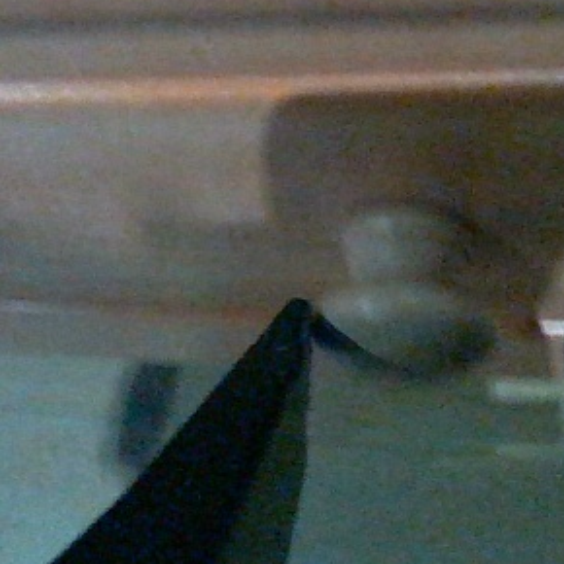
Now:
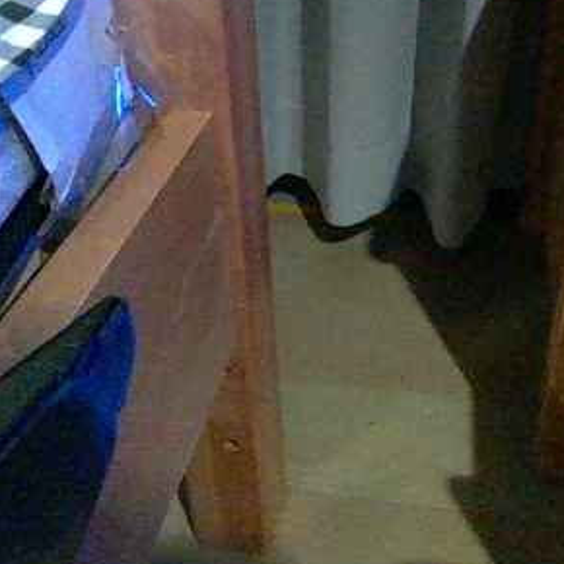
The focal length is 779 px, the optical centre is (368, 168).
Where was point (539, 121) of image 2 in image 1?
out of view
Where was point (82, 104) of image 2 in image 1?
out of view
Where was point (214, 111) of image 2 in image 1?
out of view
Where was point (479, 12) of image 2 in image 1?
out of view
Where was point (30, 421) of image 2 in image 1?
on the gripper
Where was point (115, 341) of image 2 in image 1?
on the gripper
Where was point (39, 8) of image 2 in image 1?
out of view
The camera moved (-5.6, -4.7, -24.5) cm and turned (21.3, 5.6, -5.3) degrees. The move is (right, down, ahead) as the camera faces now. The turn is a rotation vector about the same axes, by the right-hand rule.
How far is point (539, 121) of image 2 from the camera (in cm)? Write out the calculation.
Match in image 1: out of view, so can't triangulate
Depth by eye: about 81.0 cm
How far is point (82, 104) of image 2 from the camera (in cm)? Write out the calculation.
Match in image 1: out of view, so can't triangulate
Depth by eye: about 30.0 cm
